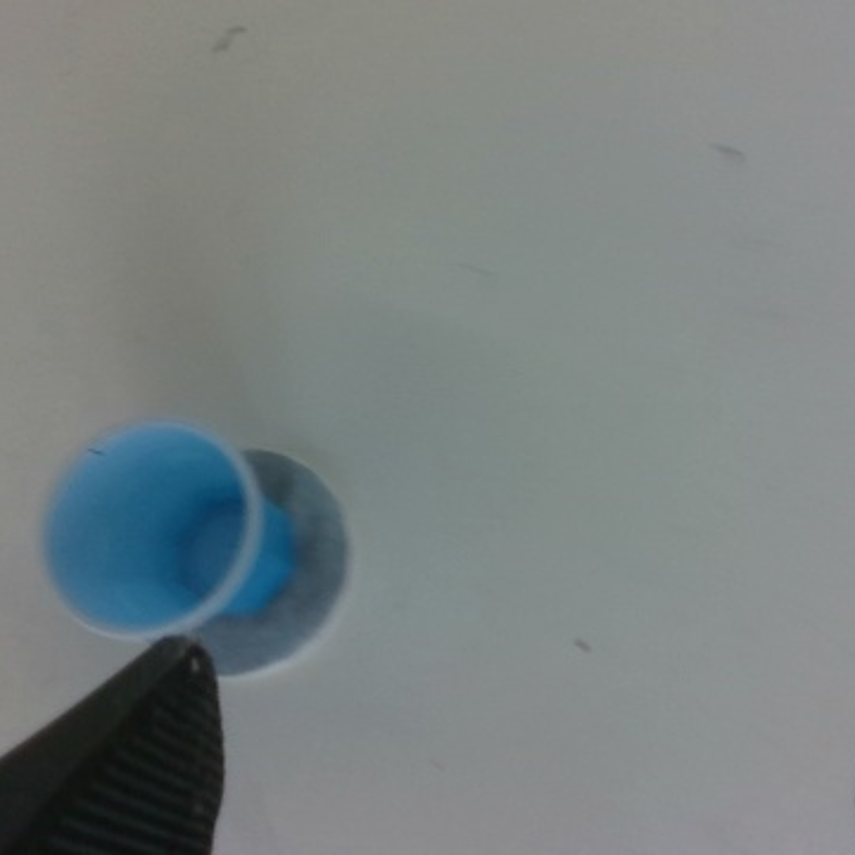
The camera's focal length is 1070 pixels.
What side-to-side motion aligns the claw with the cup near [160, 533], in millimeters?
The TCP must translate sideways to align with the cup near [160, 533], by 126 mm to the left.

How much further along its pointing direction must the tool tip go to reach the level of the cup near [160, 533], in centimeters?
Along where the gripper points, the separation between its tips and the cup near [160, 533] is 25.5 cm.

